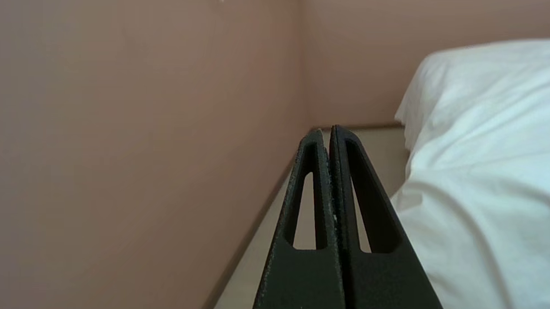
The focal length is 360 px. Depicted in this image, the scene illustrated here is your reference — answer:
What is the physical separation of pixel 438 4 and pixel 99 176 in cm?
242.8

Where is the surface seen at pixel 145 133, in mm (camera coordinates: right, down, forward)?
(-307, -51, 879)

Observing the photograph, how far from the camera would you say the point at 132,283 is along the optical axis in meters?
0.804

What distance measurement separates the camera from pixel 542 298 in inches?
16.36

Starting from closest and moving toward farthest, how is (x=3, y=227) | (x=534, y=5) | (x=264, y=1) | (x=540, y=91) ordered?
1. (x=3, y=227)
2. (x=540, y=91)
3. (x=264, y=1)
4. (x=534, y=5)

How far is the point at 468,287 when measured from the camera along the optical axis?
44.8cm

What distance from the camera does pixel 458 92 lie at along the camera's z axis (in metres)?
0.856

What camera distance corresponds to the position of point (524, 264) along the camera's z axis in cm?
42.7

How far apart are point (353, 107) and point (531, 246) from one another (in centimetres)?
243.4

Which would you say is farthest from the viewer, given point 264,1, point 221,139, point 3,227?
point 264,1

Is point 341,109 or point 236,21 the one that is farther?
point 341,109

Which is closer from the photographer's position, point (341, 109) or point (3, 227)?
point (3, 227)

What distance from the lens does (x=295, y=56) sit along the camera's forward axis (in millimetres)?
2407

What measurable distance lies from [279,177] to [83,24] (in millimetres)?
1322

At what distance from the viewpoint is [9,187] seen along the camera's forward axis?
0.561 meters

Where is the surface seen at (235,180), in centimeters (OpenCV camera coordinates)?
(-14.8, 9.7, 137.3)

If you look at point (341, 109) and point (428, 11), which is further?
point (341, 109)

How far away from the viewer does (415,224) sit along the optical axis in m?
0.498

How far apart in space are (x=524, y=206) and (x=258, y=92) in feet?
4.368

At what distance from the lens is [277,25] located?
203.7cm

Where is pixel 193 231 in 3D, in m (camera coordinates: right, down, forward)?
(-0.236, 0.223, 1.057)

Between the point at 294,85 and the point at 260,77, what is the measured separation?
69.0 centimetres

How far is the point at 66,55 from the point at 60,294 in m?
0.423
